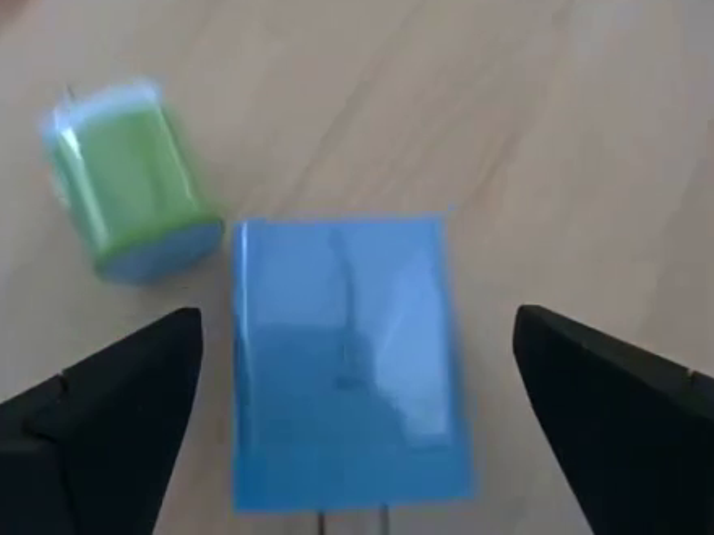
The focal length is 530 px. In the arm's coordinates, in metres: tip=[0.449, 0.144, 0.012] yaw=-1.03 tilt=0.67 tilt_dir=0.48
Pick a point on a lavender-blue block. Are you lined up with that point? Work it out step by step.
Lavender-blue block: at (351, 355)
Going straight down, the gripper lands at: (366, 329)
Gap right in the picture ~ -0.004 m
Gap up in the picture ~ -0.006 m
Picture right, in the arm's axes = (cos(yaw), sin(yaw)) = (cos(-1.03), sin(-1.03)) = (0.515, -0.857)
Picture up, in the arm's axes = (-sin(yaw), cos(yaw)) = (0.857, 0.515)
Move = gap right * picture right + gap up * picture up = -0.004 * (0.515, -0.857) + (-0.006) * (0.857, 0.515) = (-0.007, 0.000) m
New position = tip + move = (0.449, 0.144) + (-0.007, 0.000) = (0.442, 0.144) m
Length of the move = sqrt((-0.007)**2 + 0.000**2) = 0.007 m
Lined up (within 0.02 m)? 0.007 < 0.02, so yes
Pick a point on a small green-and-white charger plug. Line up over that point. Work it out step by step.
Small green-and-white charger plug: at (132, 179)
Going straight down, the gripper lands at: (366, 329)
Gap right in the picture ~ -0.049 m
Gap up in the picture ~ 0.029 m
Picture right, in the arm's axes = (cos(yaw), sin(yaw)) = (cos(-1.03), sin(-1.03)) = (0.515, -0.857)
Picture up, in the arm's axes = (-sin(yaw), cos(yaw)) = (0.857, 0.515)
Move = gap right * picture right + gap up * picture up = -0.049 * (0.515, -0.857) + 0.029 * (0.857, 0.515) = (0.000, 0.057) m
New position = tip + move = (0.449, 0.144) + (0.000, 0.057) = (0.449, 0.201) m
Length of the move = sqrt(0.000**2 + 0.057**2) = 0.057 m
Lined up already (within 0.02 m)? 0.057 >= 0.02, so no
